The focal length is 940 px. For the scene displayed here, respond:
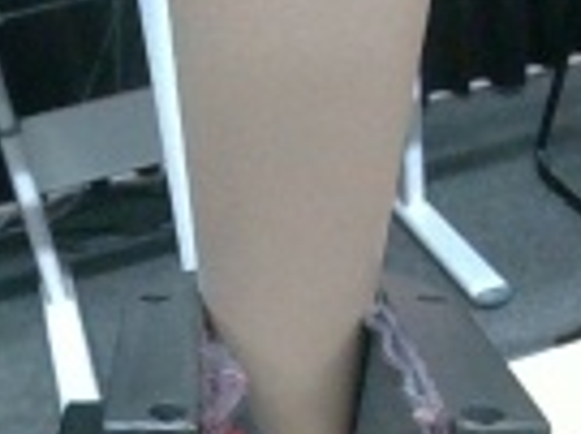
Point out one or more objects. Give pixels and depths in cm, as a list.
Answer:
- post [316,131]: 8.3 cm

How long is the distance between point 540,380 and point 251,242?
520 millimetres

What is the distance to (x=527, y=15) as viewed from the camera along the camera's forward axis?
8.181 ft

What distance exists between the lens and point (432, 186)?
219.2 cm

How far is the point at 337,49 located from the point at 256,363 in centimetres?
3.4

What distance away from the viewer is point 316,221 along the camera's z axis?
0.09m

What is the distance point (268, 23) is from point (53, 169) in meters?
1.64

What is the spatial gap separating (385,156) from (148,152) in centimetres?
165.6

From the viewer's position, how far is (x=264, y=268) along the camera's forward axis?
9.0 centimetres

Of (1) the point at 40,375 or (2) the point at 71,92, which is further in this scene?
(2) the point at 71,92

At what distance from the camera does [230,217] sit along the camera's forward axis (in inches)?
3.42

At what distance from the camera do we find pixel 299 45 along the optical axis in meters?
0.08

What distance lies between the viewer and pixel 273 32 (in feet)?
0.25

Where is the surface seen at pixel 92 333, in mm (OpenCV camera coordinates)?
(-371, 217, 1709)

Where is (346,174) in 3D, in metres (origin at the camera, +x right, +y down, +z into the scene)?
(0.005, -0.004, 0.085)

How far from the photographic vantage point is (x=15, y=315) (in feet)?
5.82

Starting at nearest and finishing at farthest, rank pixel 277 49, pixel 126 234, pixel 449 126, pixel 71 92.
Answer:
pixel 277 49
pixel 71 92
pixel 126 234
pixel 449 126
